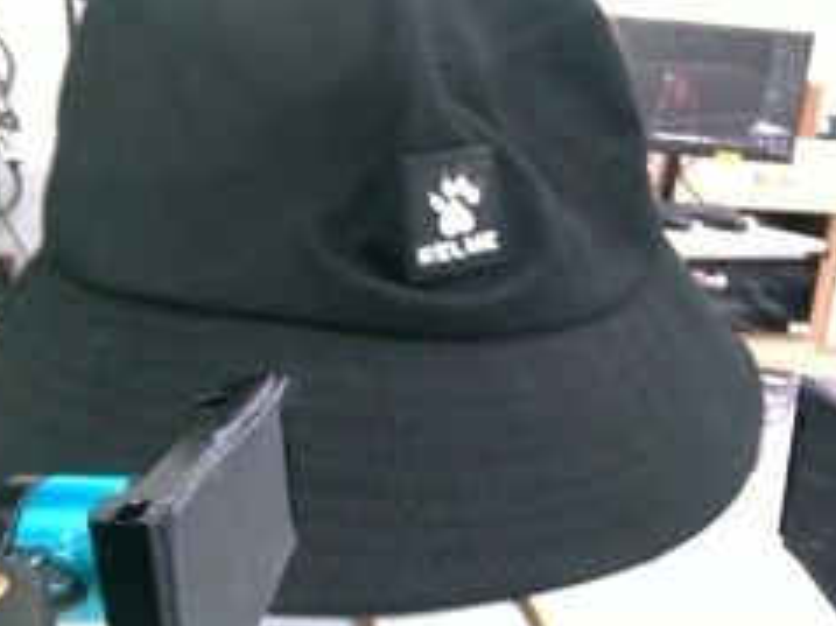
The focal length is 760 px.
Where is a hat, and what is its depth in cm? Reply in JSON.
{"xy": [348, 204], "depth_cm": 18.9}
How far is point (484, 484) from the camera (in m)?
0.181
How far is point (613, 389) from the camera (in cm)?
21.4
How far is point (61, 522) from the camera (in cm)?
7.7
